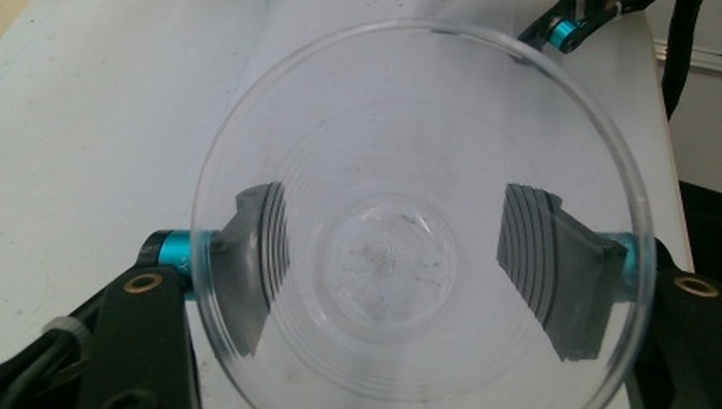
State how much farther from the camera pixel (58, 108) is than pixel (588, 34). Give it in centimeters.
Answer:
The gap is 4.3 cm.
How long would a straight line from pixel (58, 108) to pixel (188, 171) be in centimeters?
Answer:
About 11.7 cm, straight-line.
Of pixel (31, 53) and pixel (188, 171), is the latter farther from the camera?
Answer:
No
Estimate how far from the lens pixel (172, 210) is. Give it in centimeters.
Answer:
It's about 23.0 cm away.
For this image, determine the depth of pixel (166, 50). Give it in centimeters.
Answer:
Maybe 28.6 cm.
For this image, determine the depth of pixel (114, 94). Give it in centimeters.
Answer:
26.8 cm.
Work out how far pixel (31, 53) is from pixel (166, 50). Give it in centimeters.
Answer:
approx 10.4 cm
